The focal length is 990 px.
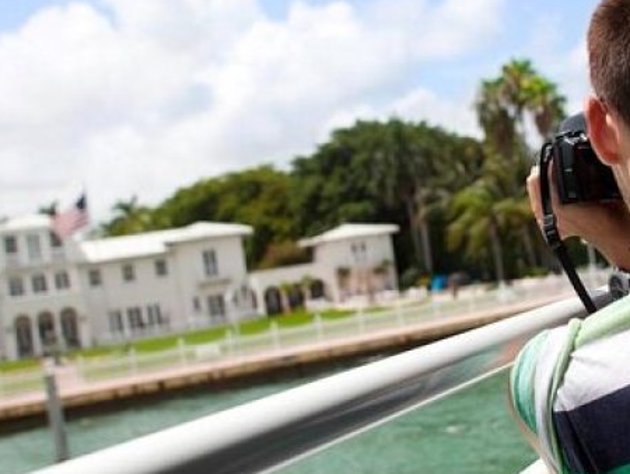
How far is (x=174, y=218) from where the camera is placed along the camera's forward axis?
6485cm

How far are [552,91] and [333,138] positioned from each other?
1713cm

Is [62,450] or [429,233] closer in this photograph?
[62,450]

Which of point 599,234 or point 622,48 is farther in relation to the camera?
point 599,234

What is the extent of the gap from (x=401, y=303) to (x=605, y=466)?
3878cm

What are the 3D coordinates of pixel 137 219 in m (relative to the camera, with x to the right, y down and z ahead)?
(-12.51, -1.26, 70.61)

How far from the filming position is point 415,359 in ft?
3.19

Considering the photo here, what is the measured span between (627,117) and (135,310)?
47.1 meters

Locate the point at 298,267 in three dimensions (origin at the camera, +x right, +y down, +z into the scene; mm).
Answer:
(-790, 1488, 49529)

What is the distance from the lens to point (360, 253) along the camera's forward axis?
158 feet

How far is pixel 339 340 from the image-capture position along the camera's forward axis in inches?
1141

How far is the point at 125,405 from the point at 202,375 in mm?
2179

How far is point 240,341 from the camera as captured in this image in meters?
29.1

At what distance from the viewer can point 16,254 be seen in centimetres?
4522

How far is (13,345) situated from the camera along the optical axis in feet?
147

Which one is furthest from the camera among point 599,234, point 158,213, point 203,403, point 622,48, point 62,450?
point 158,213

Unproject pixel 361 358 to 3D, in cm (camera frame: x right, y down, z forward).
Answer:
(129, 331, 2727)

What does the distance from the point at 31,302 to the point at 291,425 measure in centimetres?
4623

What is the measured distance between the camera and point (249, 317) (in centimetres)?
4766

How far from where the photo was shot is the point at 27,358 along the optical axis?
44811mm

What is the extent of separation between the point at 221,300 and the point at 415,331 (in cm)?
2124

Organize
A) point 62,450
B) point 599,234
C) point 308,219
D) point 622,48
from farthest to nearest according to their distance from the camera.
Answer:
point 308,219
point 62,450
point 599,234
point 622,48

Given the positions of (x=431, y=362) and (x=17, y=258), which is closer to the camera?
(x=431, y=362)
